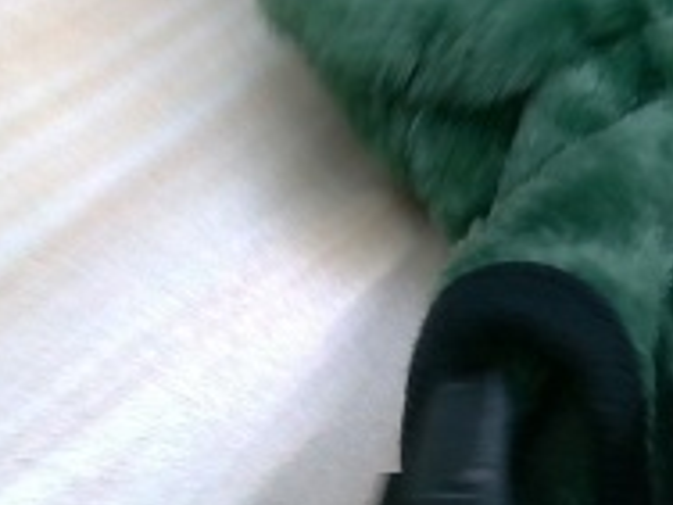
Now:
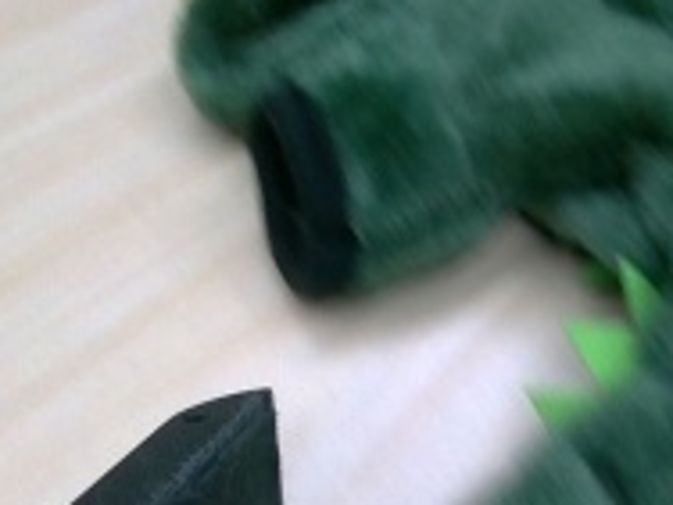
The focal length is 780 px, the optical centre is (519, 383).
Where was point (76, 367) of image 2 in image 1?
out of view
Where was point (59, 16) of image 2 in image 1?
out of view
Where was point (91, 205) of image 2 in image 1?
out of view
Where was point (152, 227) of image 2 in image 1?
out of view
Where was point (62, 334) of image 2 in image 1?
out of view
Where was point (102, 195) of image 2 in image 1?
out of view
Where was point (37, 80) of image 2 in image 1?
out of view
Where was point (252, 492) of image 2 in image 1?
on the gripper
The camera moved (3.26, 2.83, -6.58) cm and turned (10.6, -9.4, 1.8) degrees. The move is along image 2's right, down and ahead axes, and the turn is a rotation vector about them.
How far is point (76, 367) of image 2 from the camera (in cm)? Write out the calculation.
Same point in image 1: out of view, so can't triangulate
Depth by eye ≈ 18.0 cm
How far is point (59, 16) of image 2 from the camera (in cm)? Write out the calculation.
Same point in image 1: out of view, so can't triangulate
Depth by eye ≈ 24.3 cm
